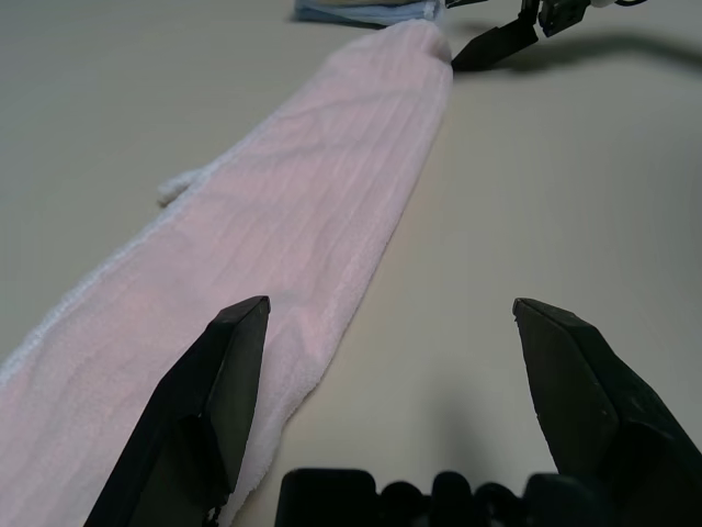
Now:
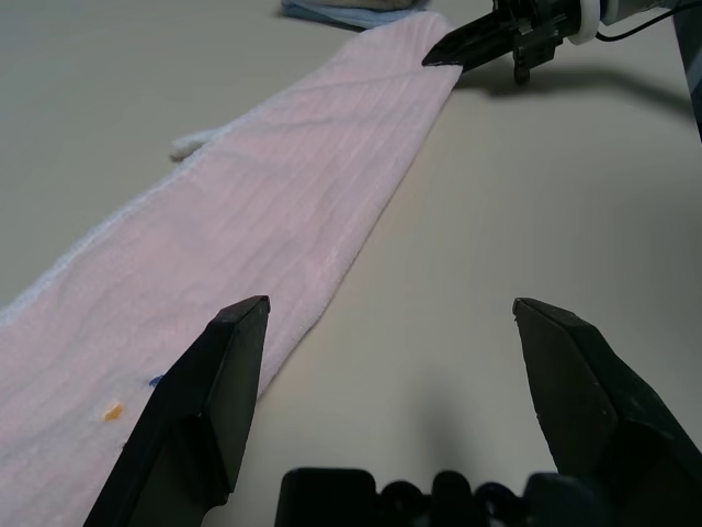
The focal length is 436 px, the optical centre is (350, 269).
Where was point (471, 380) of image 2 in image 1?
[498, 430]
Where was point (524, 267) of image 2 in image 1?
[551, 289]
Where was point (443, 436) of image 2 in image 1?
hidden
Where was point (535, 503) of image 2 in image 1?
on the gripper
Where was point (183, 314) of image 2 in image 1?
hidden
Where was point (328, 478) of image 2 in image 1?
on the gripper
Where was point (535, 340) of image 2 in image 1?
on the gripper
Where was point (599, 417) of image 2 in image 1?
on the gripper
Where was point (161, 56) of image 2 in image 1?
[156, 85]
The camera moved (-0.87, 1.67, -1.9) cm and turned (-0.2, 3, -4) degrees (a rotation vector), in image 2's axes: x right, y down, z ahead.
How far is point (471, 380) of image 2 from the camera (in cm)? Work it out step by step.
Match in image 1: (498, 430)
Lens distortion: small
Corrected for the turn = (498, 430) rotated by (0.2, -3, 4) degrees = (462, 435)
Shift in y = 435 - 380 = 55 px
Pixels from centre = 435 - 269 = 166 px
Depth = (focal length · move down - pixels from centre · move ahead) / shift = (436 · 1.67 - 166 · (-1.9)) / 55 = (728.12 - (-315.4)) / 55 = 1043.52 / 55 = 19.0 cm
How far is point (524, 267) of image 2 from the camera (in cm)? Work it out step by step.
Match in image 1: (551, 289)
Lens distortion: small
Corrected for the turn = (551, 289) rotated by (0.2, -3, 4) degrees = (522, 300)
Shift in y = 300 - 267 = 33 px
Pixels from centre = 300 - 269 = 31 px
Depth = (focal length · move down - pixels from centre · move ahead) / shift = (436 · 1.67 - 31 · (-1.9)) / 33 = (728.12 - (-58.9)) / 33 = 787.02 / 33 = 23.8 cm
